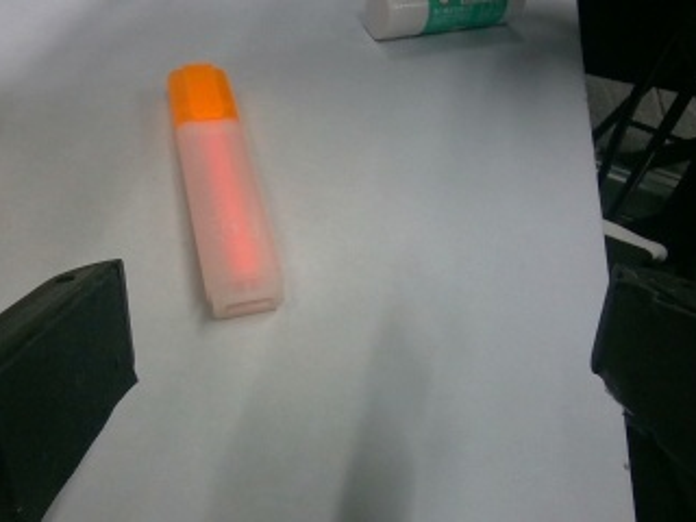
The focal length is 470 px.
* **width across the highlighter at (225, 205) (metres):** 0.025
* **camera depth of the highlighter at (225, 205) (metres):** 0.164
